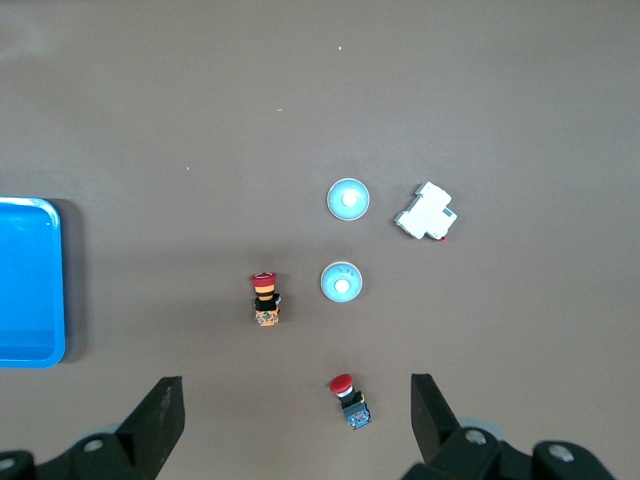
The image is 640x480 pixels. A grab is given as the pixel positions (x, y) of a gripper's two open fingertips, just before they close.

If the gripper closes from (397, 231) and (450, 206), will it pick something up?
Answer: Yes

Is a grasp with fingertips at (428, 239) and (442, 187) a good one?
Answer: Yes

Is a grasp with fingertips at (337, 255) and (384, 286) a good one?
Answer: No

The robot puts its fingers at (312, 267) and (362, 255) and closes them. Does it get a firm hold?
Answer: No

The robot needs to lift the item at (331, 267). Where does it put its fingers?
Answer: [[315, 284], [366, 275]]

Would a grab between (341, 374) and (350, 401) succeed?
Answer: No

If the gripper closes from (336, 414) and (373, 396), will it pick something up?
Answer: Yes

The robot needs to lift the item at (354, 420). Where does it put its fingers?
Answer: [[335, 405], [367, 389]]

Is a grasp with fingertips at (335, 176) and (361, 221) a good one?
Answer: Yes

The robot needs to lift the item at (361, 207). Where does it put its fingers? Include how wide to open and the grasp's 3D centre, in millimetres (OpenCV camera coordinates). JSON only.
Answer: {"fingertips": [[344, 172], [353, 226]], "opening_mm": 82, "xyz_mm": [40, -64, 592]}

